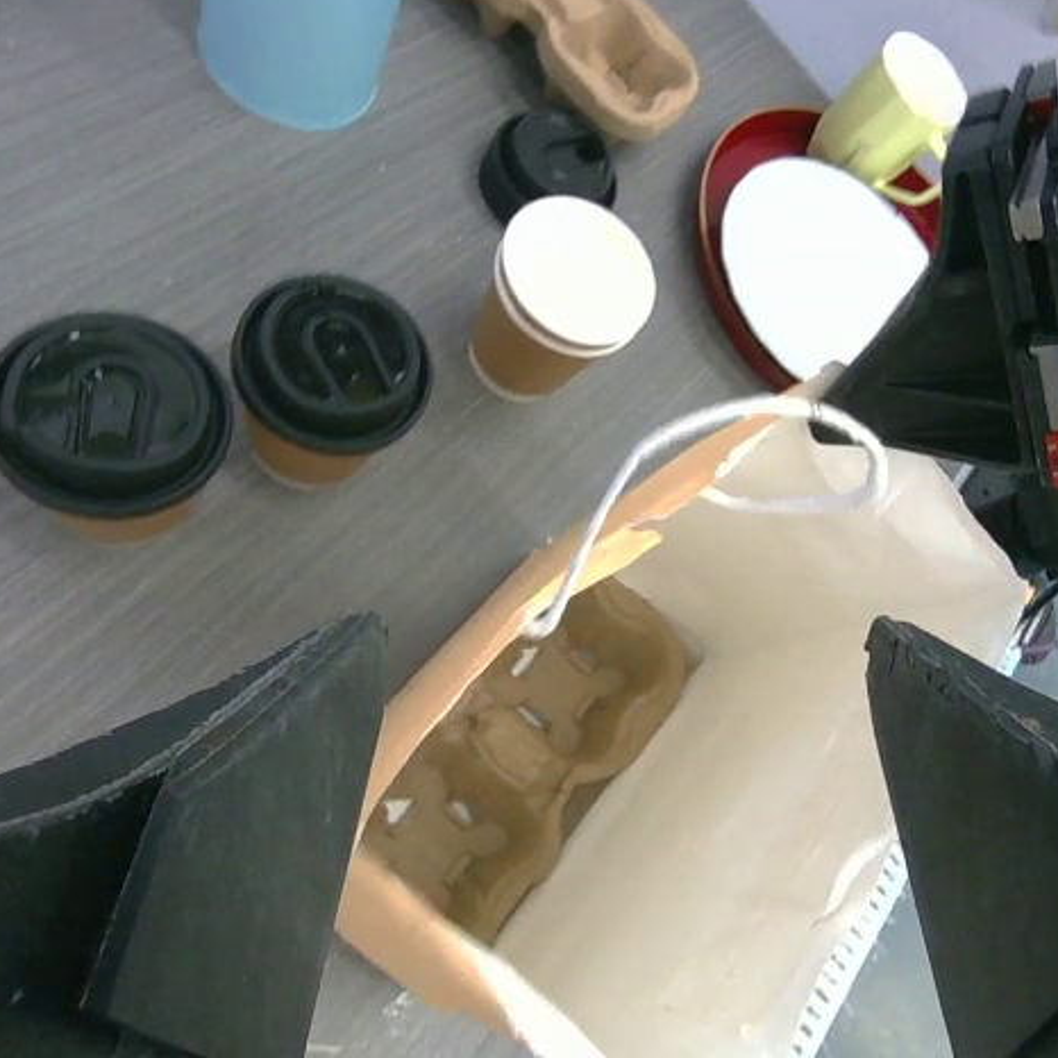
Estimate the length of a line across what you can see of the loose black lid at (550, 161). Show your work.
Real span ≈ 8.9 cm
Endpoints: (478, 172), (608, 153)
Span in the image = √((608 − 478)² + (172 − 153)²) = 131 px
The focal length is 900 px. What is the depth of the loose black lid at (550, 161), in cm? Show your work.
Depth = focal length × real span / span in the image = 900 × 8.9 / 131 = 61.1 cm
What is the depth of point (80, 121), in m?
0.483
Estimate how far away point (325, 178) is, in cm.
54.2
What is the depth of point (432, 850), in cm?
43.1
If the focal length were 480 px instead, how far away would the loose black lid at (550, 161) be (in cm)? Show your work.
Depth = focal length × real span / span in the image = 480 × 8.9 / 131 = 32.6 cm
